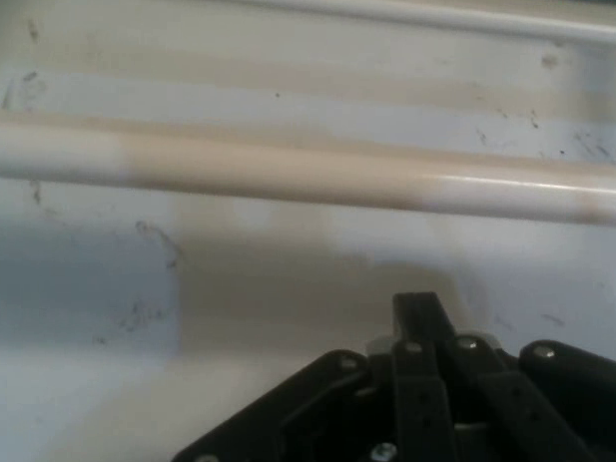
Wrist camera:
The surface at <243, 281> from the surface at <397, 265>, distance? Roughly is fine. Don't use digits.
seven centimetres
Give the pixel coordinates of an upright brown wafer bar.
not in this picture
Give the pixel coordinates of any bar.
<311, 173>
